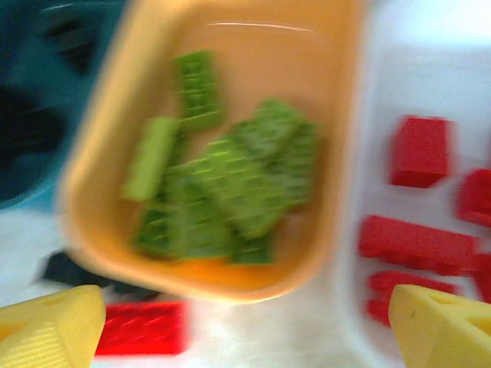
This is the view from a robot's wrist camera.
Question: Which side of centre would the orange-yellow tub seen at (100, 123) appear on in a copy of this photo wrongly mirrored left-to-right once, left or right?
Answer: right

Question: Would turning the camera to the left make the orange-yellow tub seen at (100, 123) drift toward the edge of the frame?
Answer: no

